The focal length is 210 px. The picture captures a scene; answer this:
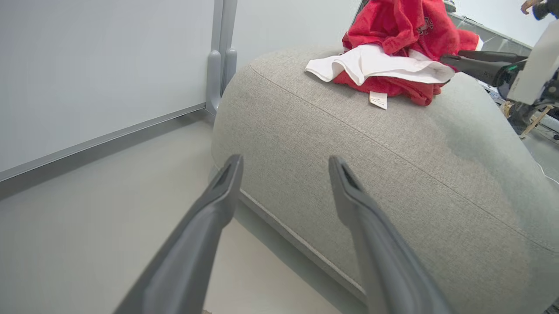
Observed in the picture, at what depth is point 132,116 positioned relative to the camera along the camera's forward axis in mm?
492

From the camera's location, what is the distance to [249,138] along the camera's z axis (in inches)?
13.34

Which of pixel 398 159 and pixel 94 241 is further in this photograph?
pixel 94 241

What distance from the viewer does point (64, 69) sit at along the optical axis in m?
0.337

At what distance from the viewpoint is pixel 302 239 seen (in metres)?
0.365

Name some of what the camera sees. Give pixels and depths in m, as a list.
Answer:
- baseboard (109, 137): 0.469 m
- seat (392, 152): 0.259 m

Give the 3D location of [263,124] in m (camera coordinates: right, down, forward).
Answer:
(-0.026, -0.037, 0.318)

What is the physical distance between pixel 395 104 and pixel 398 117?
0.027m

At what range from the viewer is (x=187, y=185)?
512mm

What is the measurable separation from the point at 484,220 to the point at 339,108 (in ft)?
0.685

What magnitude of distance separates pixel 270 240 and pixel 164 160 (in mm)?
335

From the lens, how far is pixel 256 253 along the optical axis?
1.444 ft

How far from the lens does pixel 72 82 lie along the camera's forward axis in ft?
1.173

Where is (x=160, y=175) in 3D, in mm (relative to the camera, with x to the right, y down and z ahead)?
(-291, 63, 512)

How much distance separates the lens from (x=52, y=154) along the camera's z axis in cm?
38.9

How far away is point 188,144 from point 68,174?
0.889ft

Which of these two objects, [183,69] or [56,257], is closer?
[56,257]

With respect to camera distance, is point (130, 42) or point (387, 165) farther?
point (130, 42)
